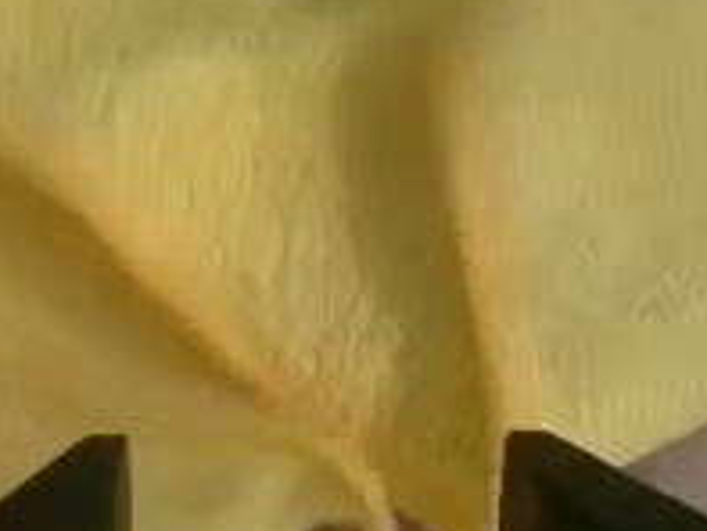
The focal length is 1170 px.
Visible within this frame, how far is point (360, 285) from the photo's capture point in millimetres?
159

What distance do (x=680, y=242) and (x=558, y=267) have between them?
0.055 ft

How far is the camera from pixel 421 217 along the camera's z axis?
0.161 meters

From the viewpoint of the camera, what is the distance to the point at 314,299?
15.7 cm

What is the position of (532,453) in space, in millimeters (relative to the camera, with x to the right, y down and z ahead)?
(15, 16, 102)

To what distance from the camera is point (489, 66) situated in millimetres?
160

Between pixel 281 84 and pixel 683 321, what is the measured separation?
2.46 inches

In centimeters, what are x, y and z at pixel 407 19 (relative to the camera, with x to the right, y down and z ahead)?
(0.7, -3.5, 16.6)

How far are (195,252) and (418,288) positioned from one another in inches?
1.19

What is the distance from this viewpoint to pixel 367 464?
156 mm

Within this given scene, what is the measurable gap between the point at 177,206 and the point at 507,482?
0.067m

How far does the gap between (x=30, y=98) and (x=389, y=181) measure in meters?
0.052

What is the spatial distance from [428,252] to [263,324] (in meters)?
0.024

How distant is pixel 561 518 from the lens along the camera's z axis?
9.2 centimetres

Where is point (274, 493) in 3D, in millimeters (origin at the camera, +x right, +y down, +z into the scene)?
(-11, 31, 156)

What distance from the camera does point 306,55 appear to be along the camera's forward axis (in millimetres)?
164

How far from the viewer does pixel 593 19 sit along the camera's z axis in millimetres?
162

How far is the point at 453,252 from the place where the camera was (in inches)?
6.29
